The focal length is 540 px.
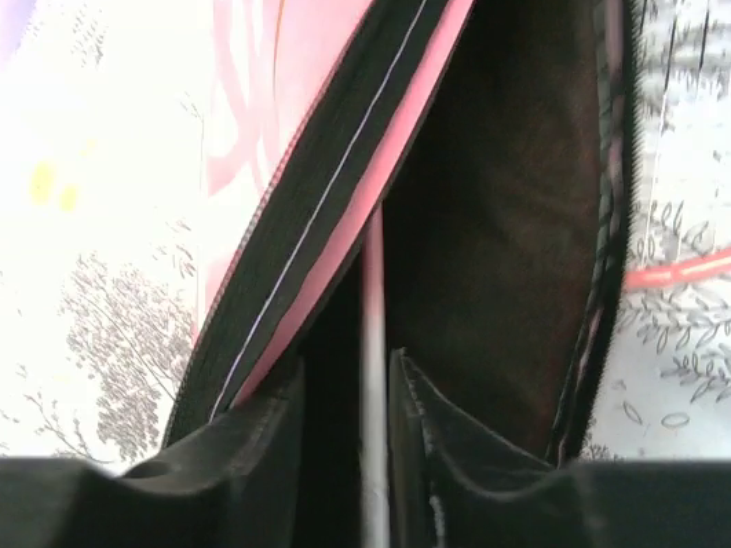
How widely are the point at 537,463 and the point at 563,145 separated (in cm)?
15.0

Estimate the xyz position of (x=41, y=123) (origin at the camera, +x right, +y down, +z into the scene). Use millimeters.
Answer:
(-236, -110, 390)

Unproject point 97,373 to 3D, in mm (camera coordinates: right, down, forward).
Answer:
(-160, 59, 314)

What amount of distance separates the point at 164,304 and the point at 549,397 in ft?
0.675

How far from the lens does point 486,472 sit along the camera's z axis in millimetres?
72

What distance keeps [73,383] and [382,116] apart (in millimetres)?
296

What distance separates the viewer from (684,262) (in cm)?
17.2

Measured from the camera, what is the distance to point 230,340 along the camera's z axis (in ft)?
0.380

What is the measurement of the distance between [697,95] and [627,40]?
0.103 ft

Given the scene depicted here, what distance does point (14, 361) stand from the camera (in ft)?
1.191

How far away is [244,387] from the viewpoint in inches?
4.55

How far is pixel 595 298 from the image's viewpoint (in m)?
0.185

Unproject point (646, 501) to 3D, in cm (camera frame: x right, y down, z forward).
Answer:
(1.7, 1.4, 3.2)

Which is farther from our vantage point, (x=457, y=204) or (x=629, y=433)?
(x=457, y=204)

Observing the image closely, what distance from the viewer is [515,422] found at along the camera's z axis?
0.189 m

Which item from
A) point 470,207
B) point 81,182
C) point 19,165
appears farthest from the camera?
point 19,165

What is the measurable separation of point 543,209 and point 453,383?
0.071 meters

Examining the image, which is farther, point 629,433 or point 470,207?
point 470,207

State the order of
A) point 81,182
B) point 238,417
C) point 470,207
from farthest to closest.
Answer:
1. point 81,182
2. point 470,207
3. point 238,417

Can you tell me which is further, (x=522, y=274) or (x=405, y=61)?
(x=522, y=274)

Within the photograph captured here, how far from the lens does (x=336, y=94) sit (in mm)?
115

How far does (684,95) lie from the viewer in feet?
0.591

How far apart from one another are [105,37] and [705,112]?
356 mm
